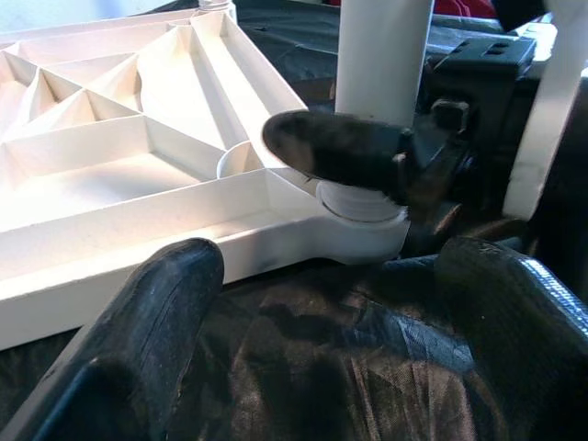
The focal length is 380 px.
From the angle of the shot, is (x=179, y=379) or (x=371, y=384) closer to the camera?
(x=179, y=379)

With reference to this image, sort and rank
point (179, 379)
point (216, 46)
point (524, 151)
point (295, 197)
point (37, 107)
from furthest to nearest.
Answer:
point (216, 46) → point (37, 107) → point (295, 197) → point (524, 151) → point (179, 379)

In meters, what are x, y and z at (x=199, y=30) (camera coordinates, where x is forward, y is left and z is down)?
(0.417, 0.107, -0.210)

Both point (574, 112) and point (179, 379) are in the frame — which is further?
point (574, 112)

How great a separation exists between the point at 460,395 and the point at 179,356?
0.10 m

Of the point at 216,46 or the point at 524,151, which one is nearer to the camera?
the point at 524,151

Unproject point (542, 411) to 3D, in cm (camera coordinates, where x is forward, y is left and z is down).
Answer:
(6.1, -4.1, 3.2)

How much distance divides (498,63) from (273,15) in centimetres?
49.9

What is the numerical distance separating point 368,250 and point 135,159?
0.16m

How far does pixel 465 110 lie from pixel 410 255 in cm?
7.7

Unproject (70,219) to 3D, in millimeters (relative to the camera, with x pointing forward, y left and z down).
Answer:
(160, 96, 0)

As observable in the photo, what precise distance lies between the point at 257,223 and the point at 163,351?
0.11 metres

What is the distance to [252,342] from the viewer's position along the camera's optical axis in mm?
145

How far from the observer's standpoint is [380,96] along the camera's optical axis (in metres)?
0.13

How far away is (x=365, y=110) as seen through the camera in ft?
0.44

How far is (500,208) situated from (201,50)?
1.027 feet

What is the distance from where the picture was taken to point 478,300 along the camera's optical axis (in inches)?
3.17

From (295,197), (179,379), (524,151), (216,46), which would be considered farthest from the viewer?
(216,46)

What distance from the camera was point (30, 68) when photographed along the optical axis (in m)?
0.31

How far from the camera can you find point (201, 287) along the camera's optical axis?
84mm

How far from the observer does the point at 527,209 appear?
4.60 inches

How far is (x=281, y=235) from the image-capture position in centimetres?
16.1

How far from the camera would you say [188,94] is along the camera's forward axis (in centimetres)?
30.3
